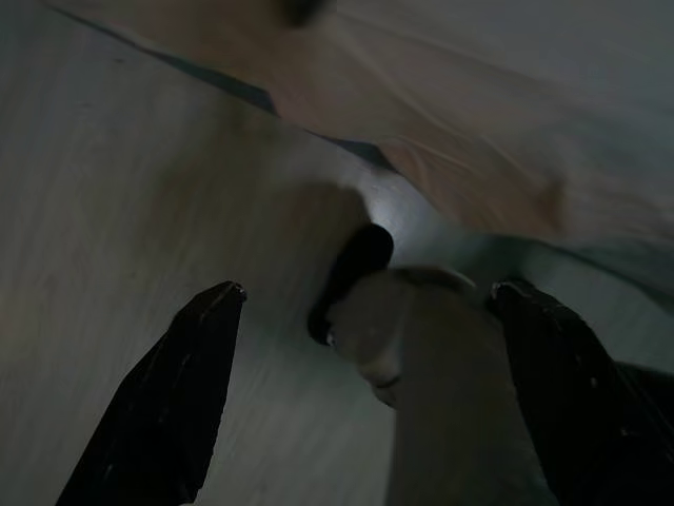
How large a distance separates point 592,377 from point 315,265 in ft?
1.83

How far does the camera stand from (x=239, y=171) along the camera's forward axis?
0.59 meters

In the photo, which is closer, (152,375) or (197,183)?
(152,375)

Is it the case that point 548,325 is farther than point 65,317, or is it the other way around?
point 65,317

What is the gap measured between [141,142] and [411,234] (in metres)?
0.40

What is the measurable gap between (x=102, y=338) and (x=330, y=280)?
34.9cm

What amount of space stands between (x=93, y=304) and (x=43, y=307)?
0.07 meters

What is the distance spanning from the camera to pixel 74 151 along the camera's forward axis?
575 mm

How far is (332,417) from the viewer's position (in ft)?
2.29

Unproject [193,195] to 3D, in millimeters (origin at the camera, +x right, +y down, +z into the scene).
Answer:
(-204, -77, 594)

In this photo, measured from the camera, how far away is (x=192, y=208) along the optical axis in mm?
598

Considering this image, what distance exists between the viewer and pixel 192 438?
77 mm

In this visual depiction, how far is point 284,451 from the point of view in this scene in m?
0.70

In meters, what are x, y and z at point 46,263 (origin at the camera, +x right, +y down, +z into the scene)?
(-0.417, 0.017, 0.605)

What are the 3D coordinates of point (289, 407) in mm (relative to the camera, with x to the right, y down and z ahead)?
(-82, 249, 683)

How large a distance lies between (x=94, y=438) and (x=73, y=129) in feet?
2.05

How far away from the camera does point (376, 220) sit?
2.046 feet

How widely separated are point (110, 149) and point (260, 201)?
21.2cm

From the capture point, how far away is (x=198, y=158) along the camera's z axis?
58.4cm

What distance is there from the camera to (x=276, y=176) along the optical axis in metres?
0.60

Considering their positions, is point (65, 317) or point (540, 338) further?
point (65, 317)
